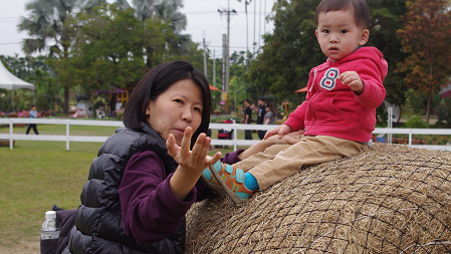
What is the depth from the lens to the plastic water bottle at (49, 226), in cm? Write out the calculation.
Edge pixels: (50, 210), (50, 239)
Physical size parallel to the image plane ~ 17.7 cm
Size in pixels = 239 - 210 = 29 px
Focal length ~ 470 px
Distance from the camera = focal length * physical size / size in pixels = 470 * 17.7 / 29 = 286.9 cm
